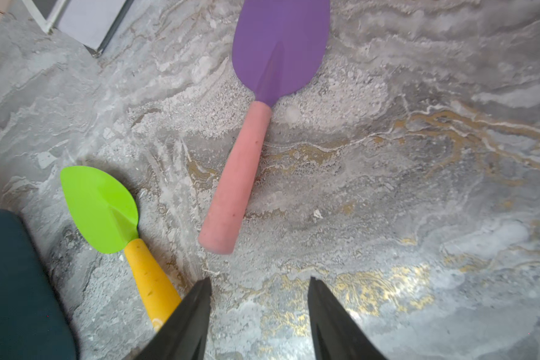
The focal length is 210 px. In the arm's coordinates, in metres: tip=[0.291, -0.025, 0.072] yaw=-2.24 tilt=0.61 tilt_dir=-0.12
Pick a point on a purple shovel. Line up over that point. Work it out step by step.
Purple shovel: pixel (239, 170)
Spot straight below the gripper: (291, 248)
Gap right in the picture ≈ -0.031 m
Gap up in the picture ≈ 0.055 m
Picture right, in the arm's axes = (cos(yaw), sin(yaw)) = (cos(-2.24), sin(-2.24)) = (-0.620, -0.784)
Picture up, in the arm's axes = (-sin(yaw), cos(yaw)) = (0.784, -0.620)
Move = gap right × picture right + gap up × picture up = -0.031 × (-0.620, -0.784) + 0.055 × (0.784, -0.620) = (0.062, -0.010) m
Goal = tip + move = (0.291, -0.025) + (0.062, -0.010) = (0.353, -0.035) m
Length of the move = √(0.062² + (-0.010)²) = 0.063 m
Lined up already (within 0.02 m)? 0.063 ≥ 0.02, so no
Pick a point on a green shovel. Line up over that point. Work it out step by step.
Green shovel: pixel (100, 209)
Spot straight below the gripper: (291, 248)
Gap right in the picture ≈ -0.200 m
Gap up in the picture ≈ 0.020 m
Picture right, in the arm's axes = (cos(yaw), sin(yaw)) = (cos(-2.24), sin(-2.24)) = (-0.620, -0.784)
Picture up, in the arm's axes = (-sin(yaw), cos(yaw)) = (0.784, -0.620)
Move = gap right × picture right + gap up × picture up = -0.200 × (-0.620, -0.784) + 0.020 × (0.784, -0.620) = (0.140, 0.144) m
Goal = tip + move = (0.291, -0.025) + (0.140, 0.144) = (0.431, 0.119) m
Length of the move = √(0.140² + 0.144²) = 0.201 m
Lined up already (within 0.02 m)? 0.201 ≥ 0.02, so no
